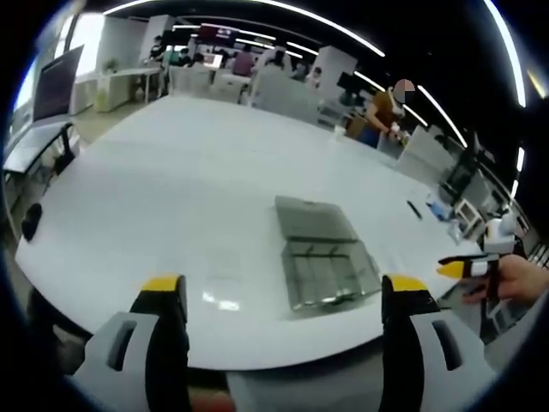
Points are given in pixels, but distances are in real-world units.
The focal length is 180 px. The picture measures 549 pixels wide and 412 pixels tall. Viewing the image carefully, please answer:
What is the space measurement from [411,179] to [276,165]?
1138 mm

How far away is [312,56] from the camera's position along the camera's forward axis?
4047 millimetres

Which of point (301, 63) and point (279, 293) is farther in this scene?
point (301, 63)

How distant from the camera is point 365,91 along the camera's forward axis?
14.049 ft

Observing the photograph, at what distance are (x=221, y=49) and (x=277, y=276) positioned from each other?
5100 millimetres

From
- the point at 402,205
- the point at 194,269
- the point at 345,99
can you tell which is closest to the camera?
the point at 194,269

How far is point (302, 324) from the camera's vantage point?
22.4 cm

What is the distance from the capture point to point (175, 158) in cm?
42.1

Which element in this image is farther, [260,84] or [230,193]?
[260,84]

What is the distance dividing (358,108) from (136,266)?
17.632ft

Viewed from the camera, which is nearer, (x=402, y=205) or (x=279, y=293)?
(x=279, y=293)

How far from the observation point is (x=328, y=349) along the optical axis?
0.198 metres

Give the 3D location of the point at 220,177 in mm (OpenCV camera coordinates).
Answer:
(-149, -53, 423)

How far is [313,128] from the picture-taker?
1.098m

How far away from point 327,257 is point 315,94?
1.300m

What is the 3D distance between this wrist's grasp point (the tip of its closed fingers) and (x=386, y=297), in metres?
0.076

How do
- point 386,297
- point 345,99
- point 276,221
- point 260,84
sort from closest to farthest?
point 386,297, point 276,221, point 260,84, point 345,99

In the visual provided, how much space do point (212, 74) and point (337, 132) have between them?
1.740 meters

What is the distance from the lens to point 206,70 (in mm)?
1614

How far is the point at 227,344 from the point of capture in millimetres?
171

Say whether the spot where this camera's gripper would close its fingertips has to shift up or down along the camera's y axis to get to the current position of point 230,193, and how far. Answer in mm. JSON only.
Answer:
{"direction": "up", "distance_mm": 63}

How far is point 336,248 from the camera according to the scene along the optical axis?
336mm

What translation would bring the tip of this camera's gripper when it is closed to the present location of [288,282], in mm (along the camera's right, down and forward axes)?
(13, 85, 151)

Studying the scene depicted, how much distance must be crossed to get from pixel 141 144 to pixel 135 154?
58 mm

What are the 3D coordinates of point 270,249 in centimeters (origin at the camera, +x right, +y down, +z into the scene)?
(-2.1, 8.9, 31.7)

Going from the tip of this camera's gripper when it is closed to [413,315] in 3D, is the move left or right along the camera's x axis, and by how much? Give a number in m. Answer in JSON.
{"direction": "right", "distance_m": 0.067}

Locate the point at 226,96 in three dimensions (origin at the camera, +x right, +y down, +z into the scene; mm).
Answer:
(-804, -1488, 2263)
